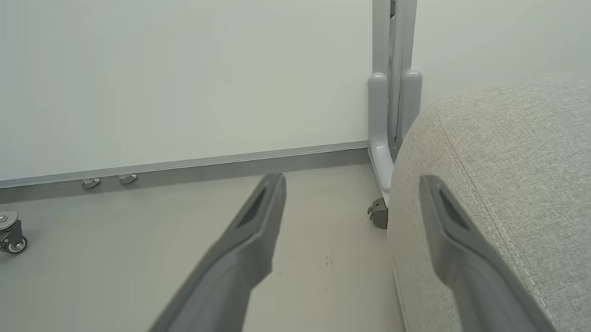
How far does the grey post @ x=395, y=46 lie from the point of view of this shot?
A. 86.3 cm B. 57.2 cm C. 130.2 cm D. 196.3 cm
B
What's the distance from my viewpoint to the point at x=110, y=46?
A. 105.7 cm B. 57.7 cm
B
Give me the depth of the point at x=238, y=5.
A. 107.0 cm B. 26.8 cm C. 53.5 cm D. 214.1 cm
C
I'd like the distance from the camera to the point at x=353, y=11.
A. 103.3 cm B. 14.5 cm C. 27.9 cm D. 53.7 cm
D
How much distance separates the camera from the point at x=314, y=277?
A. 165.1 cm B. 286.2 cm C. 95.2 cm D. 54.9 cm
D
